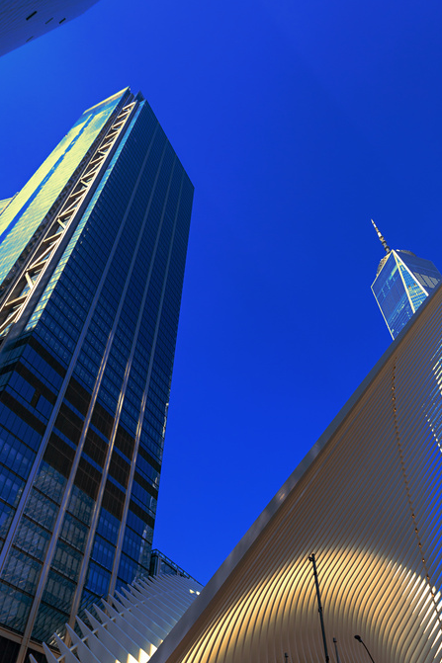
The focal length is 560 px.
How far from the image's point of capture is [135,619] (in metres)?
32.5

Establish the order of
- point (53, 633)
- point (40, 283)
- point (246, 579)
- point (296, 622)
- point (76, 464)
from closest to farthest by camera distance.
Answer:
point (246, 579) < point (296, 622) < point (53, 633) < point (76, 464) < point (40, 283)

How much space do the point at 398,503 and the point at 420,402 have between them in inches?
229

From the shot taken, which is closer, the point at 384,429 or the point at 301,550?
the point at 301,550

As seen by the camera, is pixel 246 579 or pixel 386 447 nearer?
pixel 246 579

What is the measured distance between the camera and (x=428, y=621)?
31047 millimetres

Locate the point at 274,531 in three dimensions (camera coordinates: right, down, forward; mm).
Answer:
(1939, 7222, 19727)

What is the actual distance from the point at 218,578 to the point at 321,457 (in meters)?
5.95

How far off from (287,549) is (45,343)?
5386 centimetres

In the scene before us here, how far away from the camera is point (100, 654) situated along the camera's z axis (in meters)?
26.3

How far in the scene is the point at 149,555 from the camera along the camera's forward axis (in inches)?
3087

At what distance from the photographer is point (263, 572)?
21.2 m

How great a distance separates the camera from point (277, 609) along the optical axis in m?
23.7

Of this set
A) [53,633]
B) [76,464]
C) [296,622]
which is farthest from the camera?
[76,464]

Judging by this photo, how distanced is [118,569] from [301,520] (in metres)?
53.8

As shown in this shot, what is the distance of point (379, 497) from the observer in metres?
28.1

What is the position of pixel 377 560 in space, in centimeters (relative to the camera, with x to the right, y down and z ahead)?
(817, 1202, 2820)

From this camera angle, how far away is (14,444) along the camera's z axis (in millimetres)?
58115

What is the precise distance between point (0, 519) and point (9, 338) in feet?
79.3

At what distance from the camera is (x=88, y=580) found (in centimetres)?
6189

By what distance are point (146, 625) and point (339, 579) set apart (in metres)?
11.6

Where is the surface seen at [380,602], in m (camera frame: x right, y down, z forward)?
(8.57, 14.60, 28.89)
